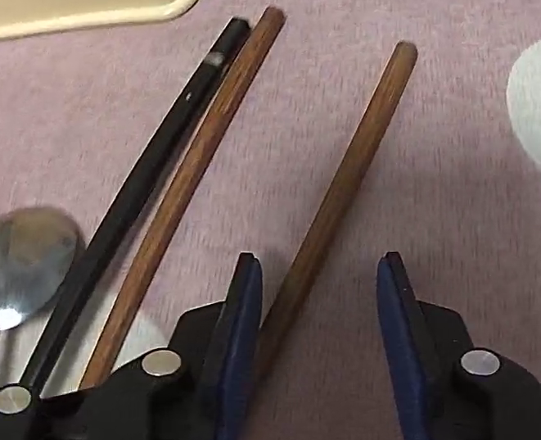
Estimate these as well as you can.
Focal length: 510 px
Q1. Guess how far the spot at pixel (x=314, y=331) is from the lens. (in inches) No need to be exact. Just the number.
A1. 5

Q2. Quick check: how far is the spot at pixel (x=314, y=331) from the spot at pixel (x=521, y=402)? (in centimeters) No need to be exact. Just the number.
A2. 7

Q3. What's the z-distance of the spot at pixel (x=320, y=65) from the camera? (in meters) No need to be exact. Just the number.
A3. 0.16

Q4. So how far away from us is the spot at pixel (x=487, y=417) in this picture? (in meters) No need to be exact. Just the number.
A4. 0.07

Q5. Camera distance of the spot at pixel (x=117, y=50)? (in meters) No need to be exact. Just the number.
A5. 0.19

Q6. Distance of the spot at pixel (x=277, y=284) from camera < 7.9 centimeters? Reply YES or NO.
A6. NO

